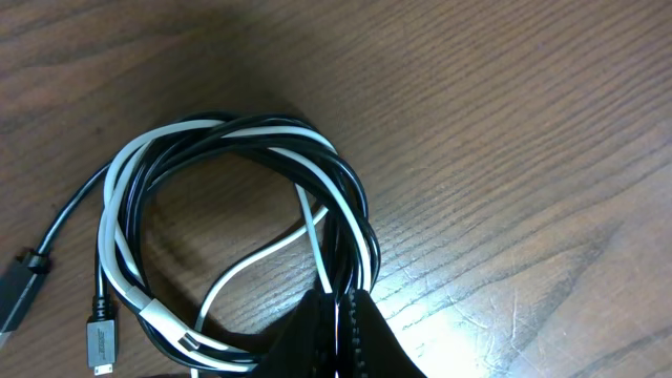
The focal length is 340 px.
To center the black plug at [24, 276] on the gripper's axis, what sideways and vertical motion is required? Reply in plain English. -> It's 13.0 centimeters to the left and 2.3 centimeters down.
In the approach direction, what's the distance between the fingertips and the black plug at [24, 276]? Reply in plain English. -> Close to 3.9 centimeters.
